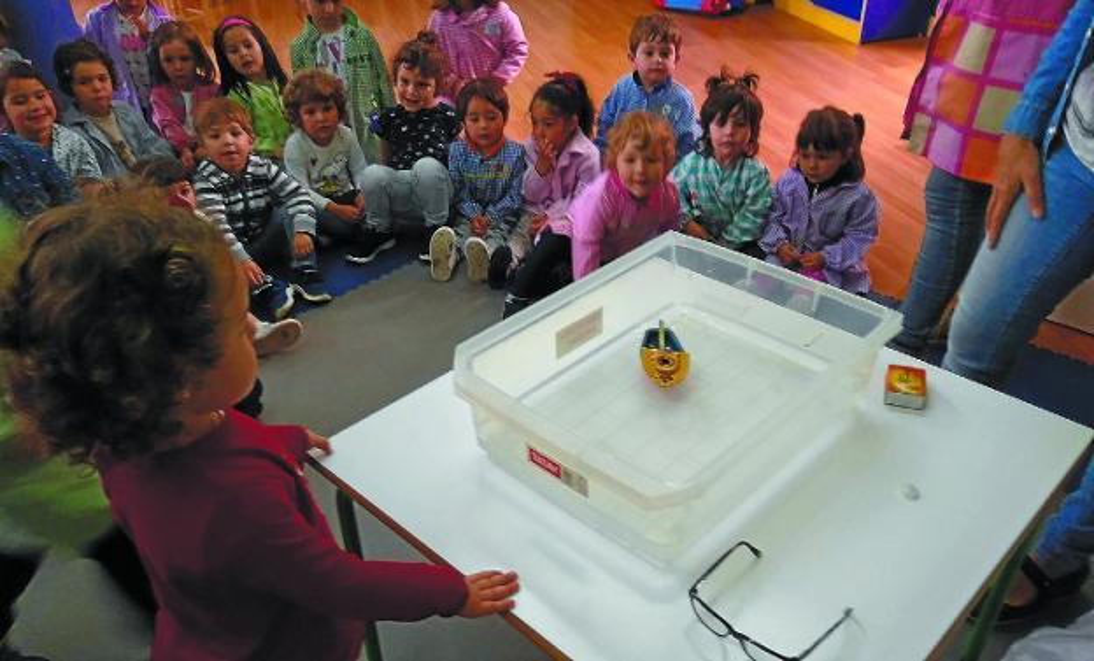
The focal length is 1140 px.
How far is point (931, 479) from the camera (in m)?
1.807
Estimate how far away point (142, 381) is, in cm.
150.2
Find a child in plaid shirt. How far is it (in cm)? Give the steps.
Position in the image: (481, 186)
Edge pixels: (470, 279), (491, 79)
Apparent span = √((491 − 470)² + (279 − 79)²) = 201 px
Actual span ≈ 58.9 cm
Distance from the camera = focal length × actual span / apparent span = 1140 × 58.9 / 201 = 334.1 cm
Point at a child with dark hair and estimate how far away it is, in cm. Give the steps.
Position in the image: (411, 151)
Edge pixels: (374, 258), (430, 32)
Apparent span = √((430 − 374)² + (258 − 32)²) = 233 px
Actual span ≈ 70.4 cm
Distance from the camera = focal length × actual span / apparent span = 1140 × 70.4 / 233 = 344.4 cm
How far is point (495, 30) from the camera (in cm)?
381.5
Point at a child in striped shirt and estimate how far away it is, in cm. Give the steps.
Position in the image: (256, 211)
Edge pixels: (207, 102), (309, 302)
Apparent span = √((309 − 207)² + (302 − 102)²) = 225 px
Actual span ≈ 64.6 cm
Distance from the camera = focal length × actual span / apparent span = 1140 × 64.6 / 225 = 327.3 cm
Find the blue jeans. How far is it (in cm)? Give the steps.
Position in the image: (942, 253)
Edge pixels: (912, 351), (965, 179)
Apparent span = √((965 − 912)² + (351 − 179)²) = 180 px
Actual span ≈ 39.6 cm
Distance from the camera = focal length × actual span / apparent span = 1140 × 39.6 / 180 = 250.8 cm
